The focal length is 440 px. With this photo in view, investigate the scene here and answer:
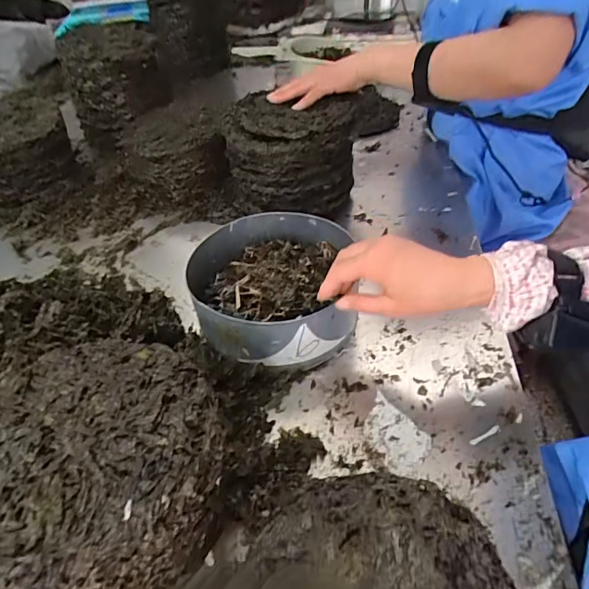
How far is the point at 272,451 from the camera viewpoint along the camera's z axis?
0.414 metres

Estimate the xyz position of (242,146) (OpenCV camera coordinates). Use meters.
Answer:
(-0.079, -0.224, 0.664)

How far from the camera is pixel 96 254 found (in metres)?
0.695

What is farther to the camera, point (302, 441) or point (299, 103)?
point (299, 103)

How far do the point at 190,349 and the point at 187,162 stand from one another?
1.356 feet

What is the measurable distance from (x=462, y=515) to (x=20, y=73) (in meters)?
1.681

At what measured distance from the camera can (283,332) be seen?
1.473 feet

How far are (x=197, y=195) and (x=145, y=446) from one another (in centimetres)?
56.6

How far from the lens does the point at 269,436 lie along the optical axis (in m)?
0.447

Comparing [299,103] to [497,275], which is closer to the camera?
[497,275]

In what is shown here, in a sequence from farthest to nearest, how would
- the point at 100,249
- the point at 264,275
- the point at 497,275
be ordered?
the point at 100,249 → the point at 264,275 → the point at 497,275

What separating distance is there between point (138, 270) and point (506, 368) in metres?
0.512

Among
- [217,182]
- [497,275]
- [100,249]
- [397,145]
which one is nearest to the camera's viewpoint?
[497,275]

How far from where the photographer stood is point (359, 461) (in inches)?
16.67

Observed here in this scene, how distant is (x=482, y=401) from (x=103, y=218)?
654 millimetres

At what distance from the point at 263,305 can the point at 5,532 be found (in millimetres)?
312

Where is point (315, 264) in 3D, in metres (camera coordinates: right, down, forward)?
(0.026, -0.038, 0.560)

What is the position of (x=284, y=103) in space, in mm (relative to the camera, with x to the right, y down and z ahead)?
(-18, -329, 755)

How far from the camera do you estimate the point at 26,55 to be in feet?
4.470

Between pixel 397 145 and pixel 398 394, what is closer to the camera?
pixel 398 394

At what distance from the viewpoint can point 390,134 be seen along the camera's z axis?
3.409 ft

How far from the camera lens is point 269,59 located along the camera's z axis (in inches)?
56.36

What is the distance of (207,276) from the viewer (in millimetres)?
563
